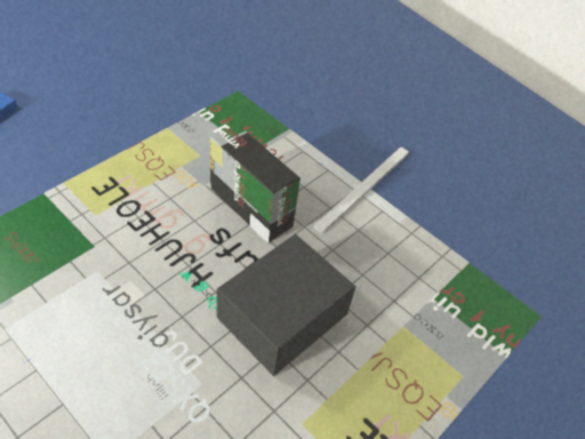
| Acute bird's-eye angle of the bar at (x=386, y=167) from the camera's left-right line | 50 deg |
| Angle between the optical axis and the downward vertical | 40 deg |
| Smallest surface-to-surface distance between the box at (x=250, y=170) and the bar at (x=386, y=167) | 16 mm |
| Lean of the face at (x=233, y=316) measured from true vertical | 0 deg |
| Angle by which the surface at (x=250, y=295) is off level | 0 deg |
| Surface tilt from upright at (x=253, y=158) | 90 deg |
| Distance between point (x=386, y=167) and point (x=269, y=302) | 199 mm |
